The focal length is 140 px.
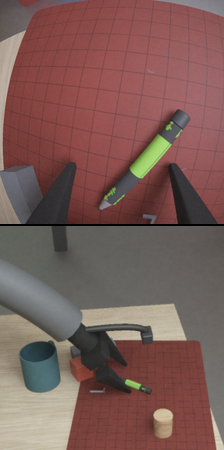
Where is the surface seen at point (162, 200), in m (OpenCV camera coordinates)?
(0.045, 0.083, 0.107)

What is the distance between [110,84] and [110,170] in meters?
0.08

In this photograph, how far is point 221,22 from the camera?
0.10 m

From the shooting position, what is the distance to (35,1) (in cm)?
106.2

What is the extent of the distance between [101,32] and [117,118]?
0.285 ft

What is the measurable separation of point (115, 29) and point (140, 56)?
40 mm

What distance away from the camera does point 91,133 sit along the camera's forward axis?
0.12 metres

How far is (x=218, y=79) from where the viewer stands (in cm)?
10.0

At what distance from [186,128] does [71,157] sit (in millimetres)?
108

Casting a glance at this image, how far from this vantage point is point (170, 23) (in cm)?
11.2

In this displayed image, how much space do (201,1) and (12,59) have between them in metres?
1.28

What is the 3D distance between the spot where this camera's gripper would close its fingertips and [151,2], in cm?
16.9

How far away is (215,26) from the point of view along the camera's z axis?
10.1 centimetres

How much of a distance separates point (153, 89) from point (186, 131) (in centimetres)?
4.6

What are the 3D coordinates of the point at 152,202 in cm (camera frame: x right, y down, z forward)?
(3.6, 8.4, 10.9)

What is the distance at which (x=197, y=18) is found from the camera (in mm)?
106

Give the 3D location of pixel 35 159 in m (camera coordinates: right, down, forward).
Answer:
(-0.088, 0.053, 0.137)

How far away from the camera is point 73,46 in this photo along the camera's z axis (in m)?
0.13

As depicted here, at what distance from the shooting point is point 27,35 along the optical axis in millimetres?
151
